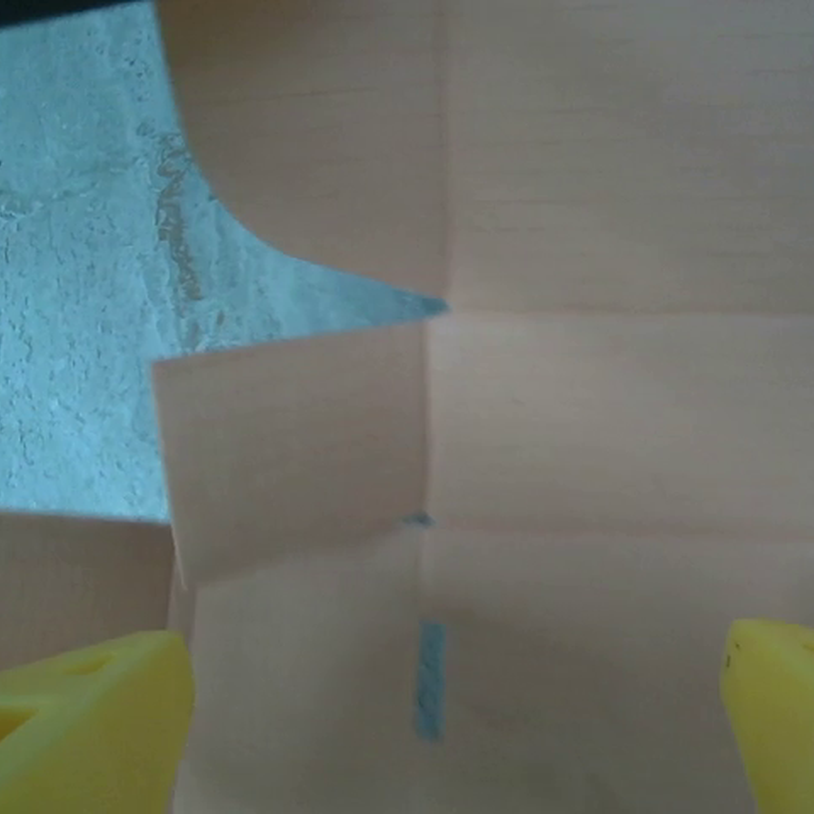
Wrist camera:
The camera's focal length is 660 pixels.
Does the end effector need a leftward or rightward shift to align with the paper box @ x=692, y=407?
Right, judging by the image.
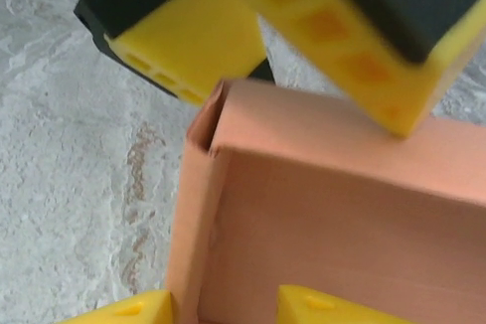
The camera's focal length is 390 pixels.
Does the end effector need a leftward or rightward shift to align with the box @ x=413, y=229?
Right, judging by the image.
